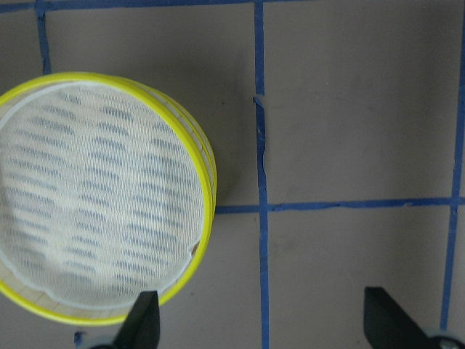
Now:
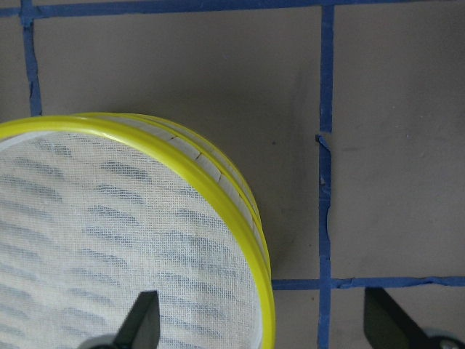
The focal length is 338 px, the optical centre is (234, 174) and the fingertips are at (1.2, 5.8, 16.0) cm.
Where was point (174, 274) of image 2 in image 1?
[150, 183]
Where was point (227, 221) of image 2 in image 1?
[183, 145]
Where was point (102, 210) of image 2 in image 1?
[101, 140]
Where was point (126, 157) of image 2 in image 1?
[116, 103]
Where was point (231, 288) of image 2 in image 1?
[187, 191]
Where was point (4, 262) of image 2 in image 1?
[35, 178]
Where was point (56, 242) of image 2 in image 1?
[70, 163]
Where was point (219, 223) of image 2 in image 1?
[178, 147]
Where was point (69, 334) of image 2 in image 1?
[80, 227]
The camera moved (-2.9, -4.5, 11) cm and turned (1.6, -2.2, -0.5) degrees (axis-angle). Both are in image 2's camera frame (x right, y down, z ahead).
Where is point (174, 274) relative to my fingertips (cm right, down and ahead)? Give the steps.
In image 1: (150, 183)
Lens distortion: small
Without the rotation = (150, 183) rotated by (-1.6, 2.2, 0.5) degrees = (163, 192)
Disparity in y = 192 − 274 = -82 px
Pixels from centre = 192 − 174 = 18 px
Depth = (focal length × move down − pixels from centre × move ahead) ÷ disparity = (338 × (-4.5) − 18 × 11) ÷ (-82) = (-1521 − 198) ÷ (-82) = -1719 ÷ (-82) = 21.0 cm
Right of the camera = (x − centre x) × depth ÷ focal length = (174 − 234) × 21.0 ÷ 338 = -3.7 cm
Down from the camera = (y − centre y) × depth ÷ focal length = (274 − 174) × 21.0 ÷ 338 = 6.2 cm
Offset = (right, down, depth) − fingertips = (-3.7, 6.2, 21.0) − (1.2, 5.8, 16.0) = (-4.9, 0.4, 5.0) cm
Would closing now pinch that exact spot? no
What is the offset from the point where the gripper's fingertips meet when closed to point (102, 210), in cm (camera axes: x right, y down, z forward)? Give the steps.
In image 1: (101, 140)
Lens distortion: small
Without the rotation = (101, 140) rotated by (-1.6, 2.2, 0.5) degrees = (116, 149)
Disparity in y = 149 − 210 = -61 px
Pixels from centre = 149 − 174 = -25 px
Depth = (focal length × move down − pixels from centre × move ahead) ÷ disparity = (338 × (-4.5) − (-25) × 11) ÷ (-61) = (-1521 − (-275)) ÷ (-61) = -1246 ÷ (-61) = 20.4 cm
Right of the camera = (x − centre x) × depth ÷ focal length = (102 − 234) × 20.4 ÷ 338 = -8.0 cm
Down from the camera = (y − centre y) × depth ÷ focal length = (210 − 174) × 20.4 ÷ 338 = 2.2 cm
Offset = (right, down, depth) − fingertips = (-8.0, 2.2, 20.4) − (1.2, 5.8, 16.0) = (-9.2, -3.6, 4.4) cm
Would closing now pinch that exact spot? no
